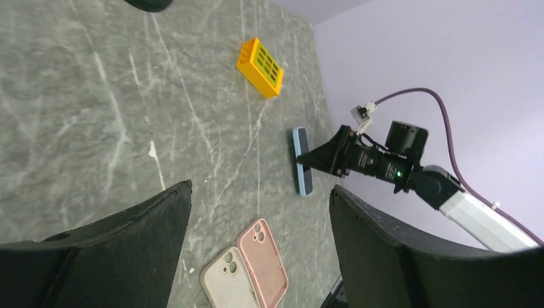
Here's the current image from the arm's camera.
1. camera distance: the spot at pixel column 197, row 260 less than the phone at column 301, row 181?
yes
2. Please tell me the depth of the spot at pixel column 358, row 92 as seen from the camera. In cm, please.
approximately 81.2 centimetres
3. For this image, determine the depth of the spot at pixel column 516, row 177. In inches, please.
approximately 25.7 inches
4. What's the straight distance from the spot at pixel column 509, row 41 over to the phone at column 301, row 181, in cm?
approximately 56.7 centimetres
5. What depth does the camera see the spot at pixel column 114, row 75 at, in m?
approximately 0.314 metres
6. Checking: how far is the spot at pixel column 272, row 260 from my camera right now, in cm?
approximately 50.4 centimetres
